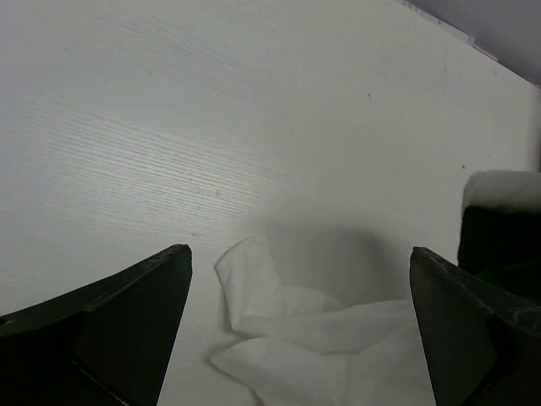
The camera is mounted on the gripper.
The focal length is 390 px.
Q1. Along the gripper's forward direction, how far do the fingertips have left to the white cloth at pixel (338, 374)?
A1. about 47mm

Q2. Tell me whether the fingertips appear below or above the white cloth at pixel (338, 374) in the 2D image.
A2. above

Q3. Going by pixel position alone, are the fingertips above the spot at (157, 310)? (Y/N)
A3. Y

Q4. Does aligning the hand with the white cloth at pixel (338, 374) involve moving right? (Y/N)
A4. Y

